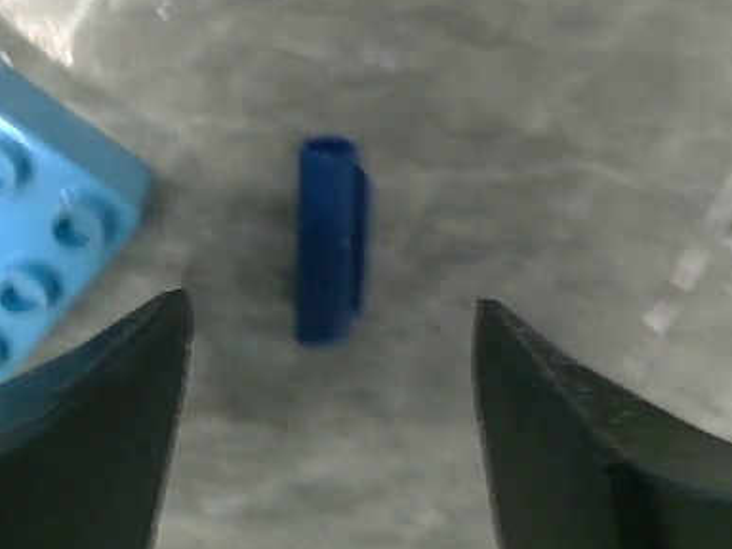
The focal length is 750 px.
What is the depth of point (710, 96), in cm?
15.3
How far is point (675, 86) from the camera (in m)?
0.15
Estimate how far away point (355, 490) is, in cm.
18.5
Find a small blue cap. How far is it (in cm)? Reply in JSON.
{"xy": [330, 241], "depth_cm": 14.4}
